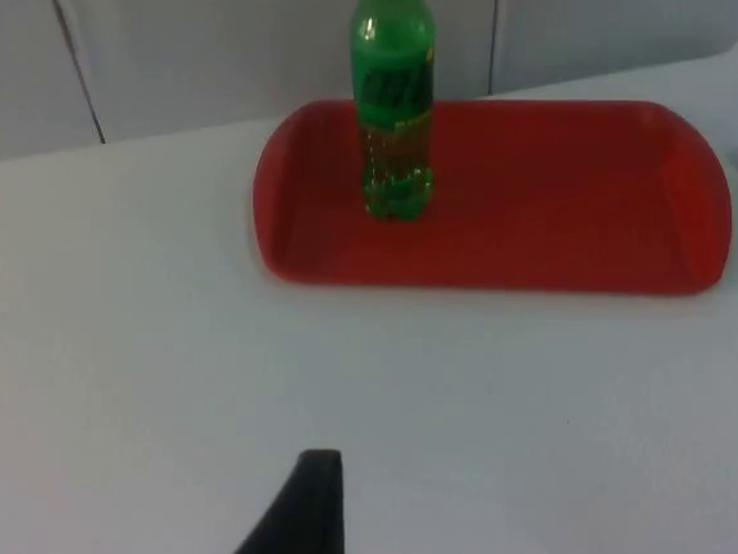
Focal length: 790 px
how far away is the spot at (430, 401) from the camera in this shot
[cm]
Estimated at 53.0 centimeters.
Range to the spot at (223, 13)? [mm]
About 707 millimeters from the camera.
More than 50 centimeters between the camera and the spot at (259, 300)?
yes
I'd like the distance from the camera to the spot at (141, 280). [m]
Approximately 0.630 meters.
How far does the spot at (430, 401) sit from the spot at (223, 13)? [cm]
Just about 40.0 centimeters.
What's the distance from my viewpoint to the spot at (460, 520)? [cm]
The depth is 46.7 centimeters.
